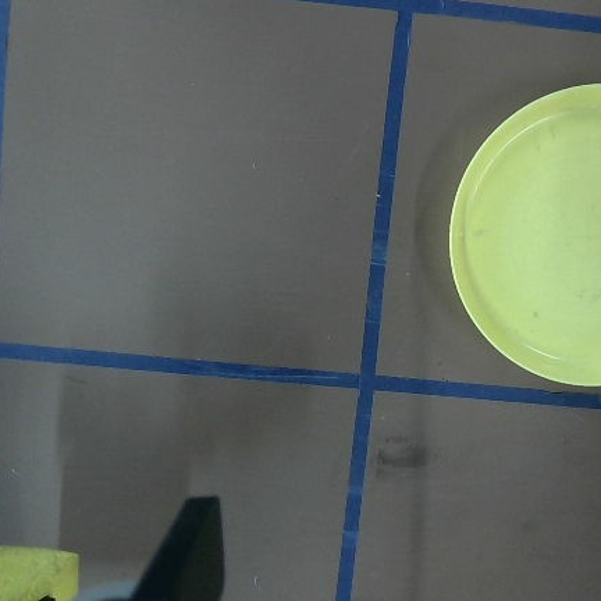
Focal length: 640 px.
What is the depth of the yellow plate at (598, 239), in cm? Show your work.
Actual size ≈ 18.4 cm
Edge pixels: (597, 85), (597, 384)
Size in the image = 384 - 85 = 299 px
Depth = focal length × actual size / size in the image = 640 × 18.4 / 299 = 39.4 cm
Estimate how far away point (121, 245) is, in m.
0.399
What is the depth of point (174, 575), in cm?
11.2
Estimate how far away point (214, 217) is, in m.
0.399
